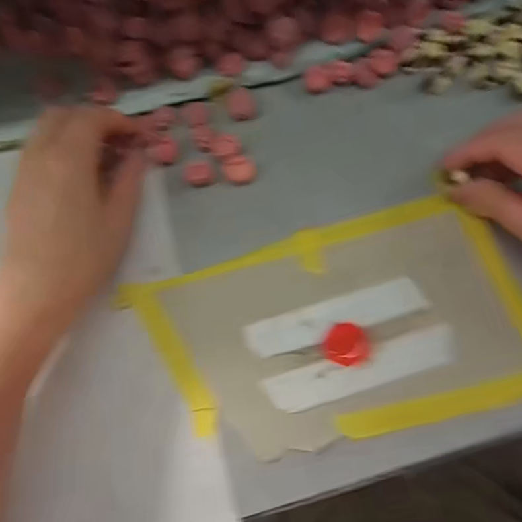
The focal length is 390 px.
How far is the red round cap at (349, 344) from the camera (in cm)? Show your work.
Edge pixels: (322, 344), (370, 344)
Actual span ≈ 3.0 cm
Span in pixels = 370 − 322 = 48 px
Depth = focal length × actual span / span in pixels = 390 × 3.0 / 48 = 24.4 cm
